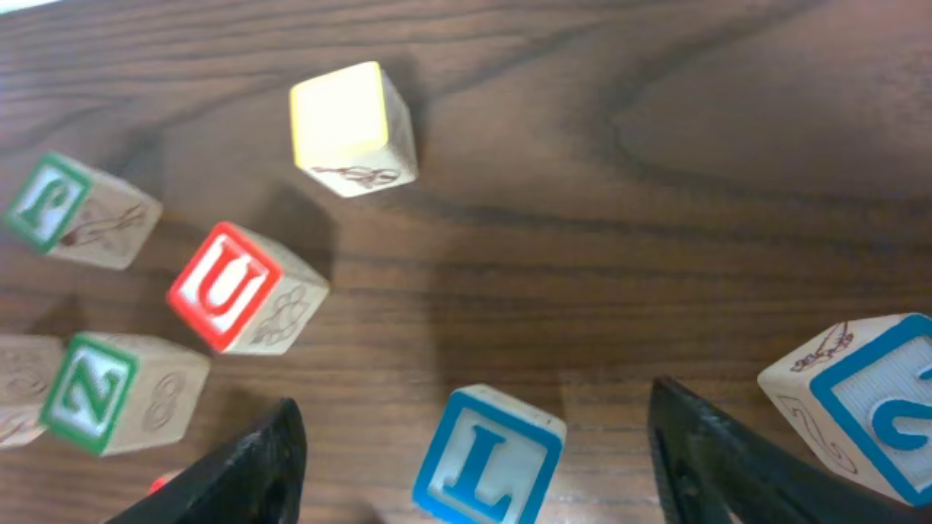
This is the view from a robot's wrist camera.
<question>Which way, left or right, is the wrong direction to pan the camera to centre the red-lettered cube @ <248, 293>?</question>
<answer>Right</answer>
<question>A curtain drawn sideways across the camera's view hides the blue-lettered cube @ <497, 446> sooner than the red-lettered cube @ <248, 293>. Was it drawn from the right or left?</question>
<answer>Right</answer>
<question>If this photo were flipped upside down, would the blue-lettered cube @ <497, 446> appear below the yellow-faced cube @ <351, 117>?</question>
<answer>No</answer>
<question>Were this image turned on its side counterclockwise, would the blue-lettered cube @ <497, 446> be shown above or below the yellow-faced cube @ <351, 117>?</question>
<answer>Above</answer>
